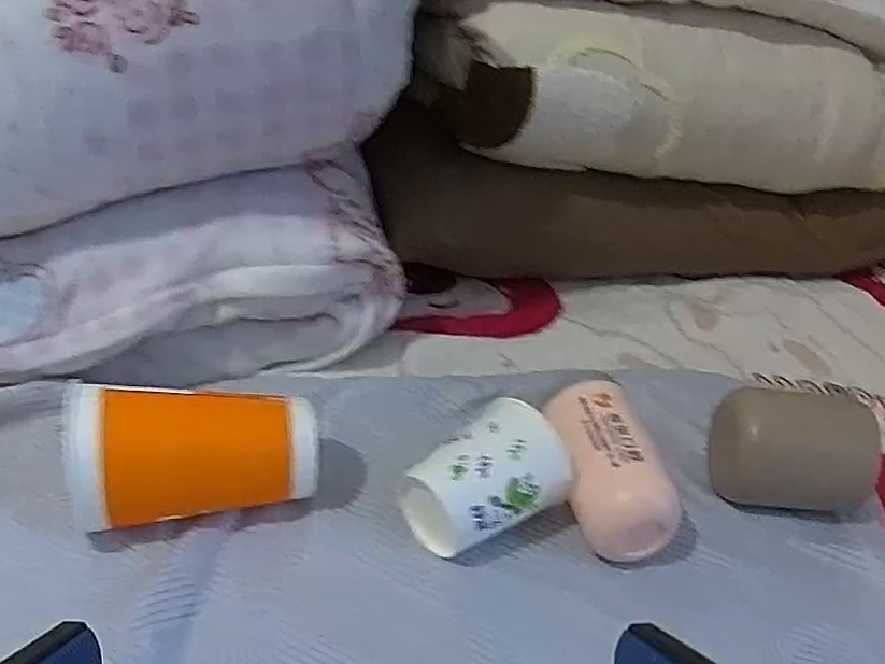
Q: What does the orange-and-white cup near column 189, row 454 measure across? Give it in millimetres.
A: 71
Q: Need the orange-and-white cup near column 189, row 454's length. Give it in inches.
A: 5.6
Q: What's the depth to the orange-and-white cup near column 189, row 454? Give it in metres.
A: 0.429
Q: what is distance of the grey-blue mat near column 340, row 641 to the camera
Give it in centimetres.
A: 41.1
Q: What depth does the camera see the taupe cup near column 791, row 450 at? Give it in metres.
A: 0.451
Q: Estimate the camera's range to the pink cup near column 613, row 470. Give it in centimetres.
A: 43.3
